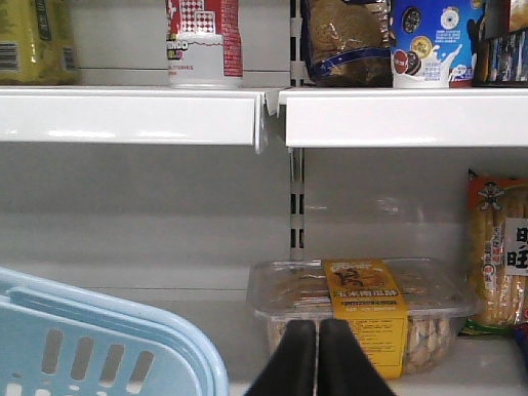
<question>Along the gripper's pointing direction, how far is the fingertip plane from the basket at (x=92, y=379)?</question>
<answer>0.16 m.</answer>
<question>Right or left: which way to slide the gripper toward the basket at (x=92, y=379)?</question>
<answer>Left.</answer>
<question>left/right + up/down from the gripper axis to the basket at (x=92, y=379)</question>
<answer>0.13 m left, 0.12 m down.</answer>
